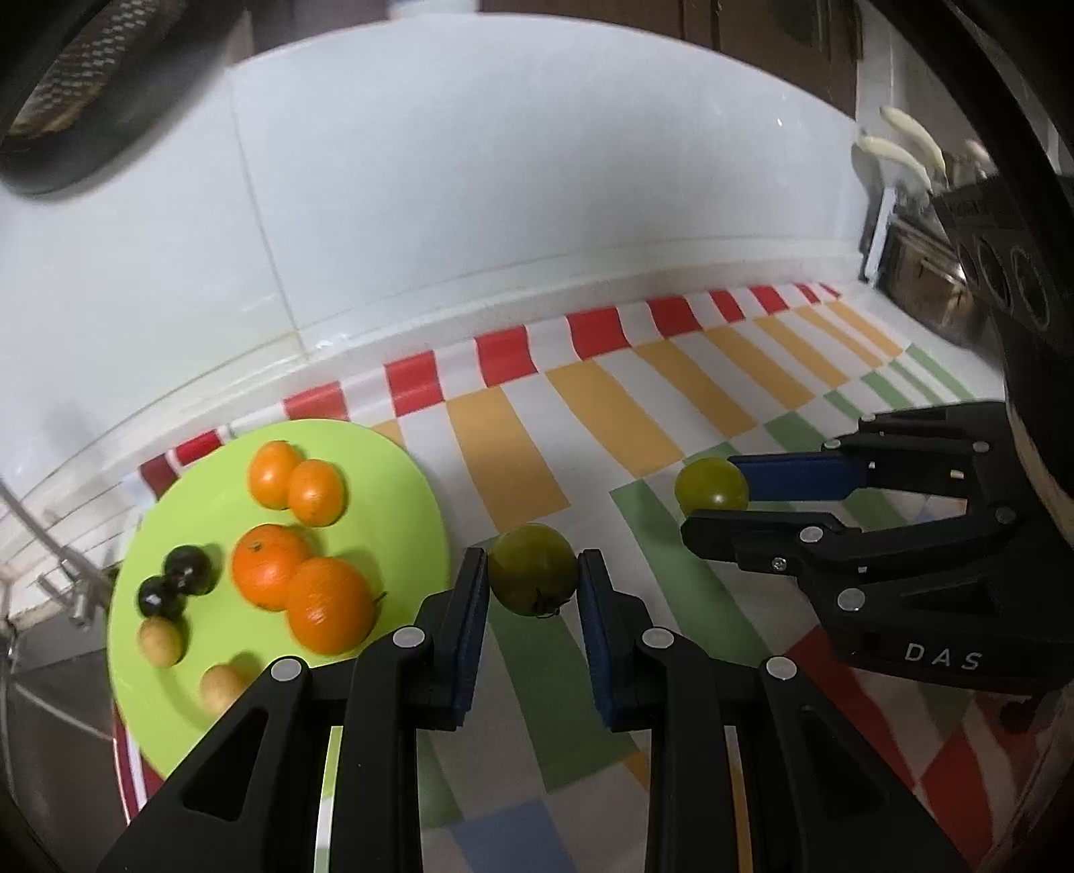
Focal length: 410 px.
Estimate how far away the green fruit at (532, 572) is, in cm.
12.3
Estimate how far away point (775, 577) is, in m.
0.162
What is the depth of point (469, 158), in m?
0.201
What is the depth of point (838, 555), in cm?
8.1
